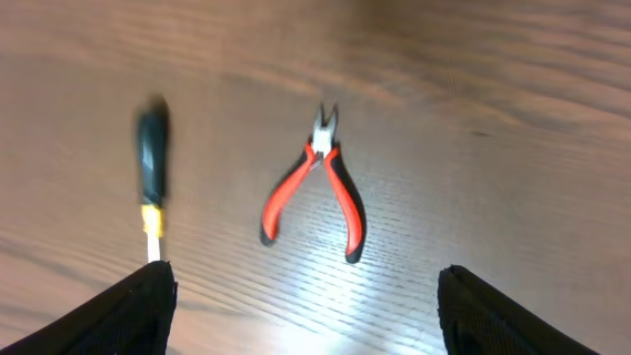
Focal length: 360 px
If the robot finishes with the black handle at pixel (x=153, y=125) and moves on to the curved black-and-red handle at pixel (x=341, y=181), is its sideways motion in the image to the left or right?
Right

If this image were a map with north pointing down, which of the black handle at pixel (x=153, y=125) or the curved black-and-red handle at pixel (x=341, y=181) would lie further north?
The curved black-and-red handle

